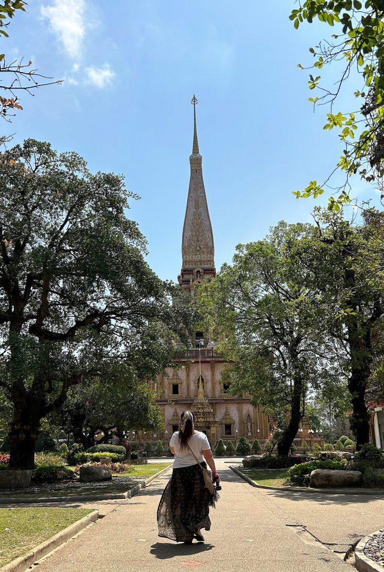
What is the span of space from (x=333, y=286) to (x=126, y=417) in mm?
25657

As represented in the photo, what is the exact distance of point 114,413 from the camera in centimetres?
3844

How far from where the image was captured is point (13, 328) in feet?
59.1

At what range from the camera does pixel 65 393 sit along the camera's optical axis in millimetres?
18516

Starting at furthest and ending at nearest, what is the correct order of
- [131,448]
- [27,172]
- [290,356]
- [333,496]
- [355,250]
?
1. [131,448]
2. [290,356]
3. [355,250]
4. [333,496]
5. [27,172]

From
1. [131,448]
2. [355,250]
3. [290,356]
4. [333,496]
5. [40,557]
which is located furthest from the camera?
[131,448]

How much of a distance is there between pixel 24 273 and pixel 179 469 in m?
12.0

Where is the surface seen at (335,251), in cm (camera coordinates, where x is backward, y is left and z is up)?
(-1795, -485, 116)

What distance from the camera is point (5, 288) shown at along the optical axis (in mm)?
17875

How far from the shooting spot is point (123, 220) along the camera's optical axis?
762 inches

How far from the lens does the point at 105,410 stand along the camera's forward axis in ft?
123

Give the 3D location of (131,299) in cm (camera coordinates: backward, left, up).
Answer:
(-1841, 209, -47)

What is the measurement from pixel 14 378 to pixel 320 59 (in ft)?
39.7

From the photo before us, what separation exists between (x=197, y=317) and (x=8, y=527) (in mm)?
12853

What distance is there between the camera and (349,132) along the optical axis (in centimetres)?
716

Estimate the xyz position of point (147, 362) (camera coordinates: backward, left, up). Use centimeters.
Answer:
(-1870, 157, -270)

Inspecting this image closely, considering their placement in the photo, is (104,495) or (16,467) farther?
(16,467)

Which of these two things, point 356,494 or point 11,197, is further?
point 11,197

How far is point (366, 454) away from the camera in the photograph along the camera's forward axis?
667 inches

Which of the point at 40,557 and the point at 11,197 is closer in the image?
the point at 40,557

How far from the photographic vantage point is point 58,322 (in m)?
20.1

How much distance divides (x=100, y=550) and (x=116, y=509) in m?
4.73

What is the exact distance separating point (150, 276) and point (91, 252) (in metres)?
2.33
